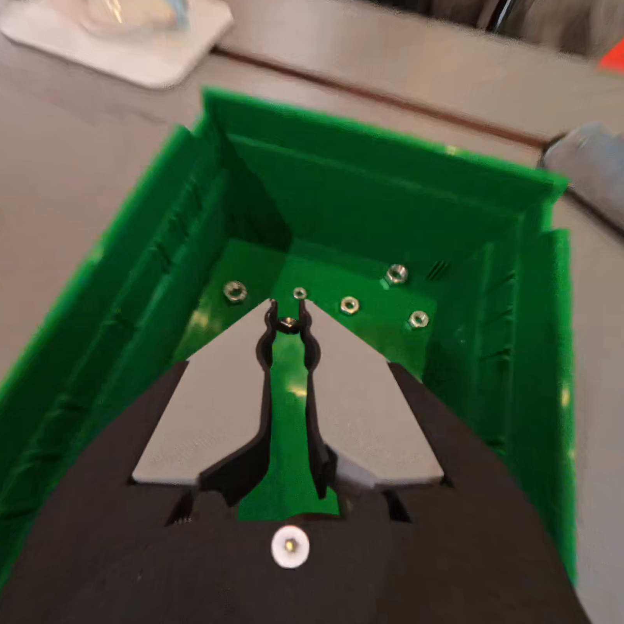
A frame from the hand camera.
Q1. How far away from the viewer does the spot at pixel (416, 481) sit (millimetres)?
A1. About 63 millimetres from the camera.

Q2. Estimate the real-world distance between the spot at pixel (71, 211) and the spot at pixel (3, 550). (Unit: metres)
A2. My estimate is 0.252 metres.

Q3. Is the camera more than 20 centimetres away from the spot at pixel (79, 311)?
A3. No.

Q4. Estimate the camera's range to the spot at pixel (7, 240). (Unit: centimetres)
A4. The spot at pixel (7, 240) sits about 24.4 centimetres away.

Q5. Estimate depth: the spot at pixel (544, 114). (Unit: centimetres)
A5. Its depth is about 38.0 centimetres.

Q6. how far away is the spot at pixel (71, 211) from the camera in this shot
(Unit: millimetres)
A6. The camera is 262 millimetres from the spot at pixel (71, 211).

